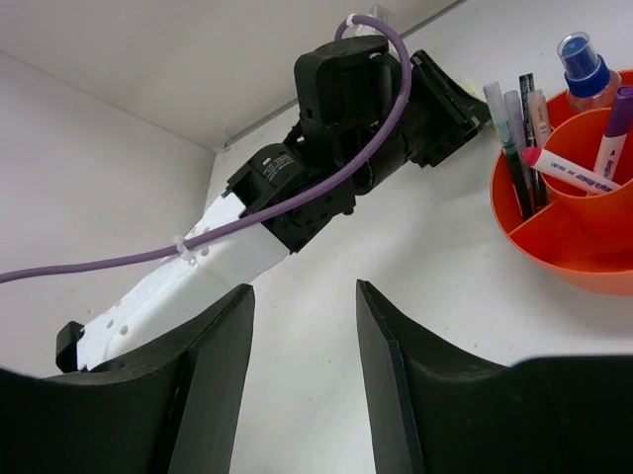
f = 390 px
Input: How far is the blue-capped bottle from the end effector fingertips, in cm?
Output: 23.7
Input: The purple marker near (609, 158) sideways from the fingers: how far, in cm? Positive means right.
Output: 20.0
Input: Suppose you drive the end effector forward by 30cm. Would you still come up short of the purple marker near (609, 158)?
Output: no
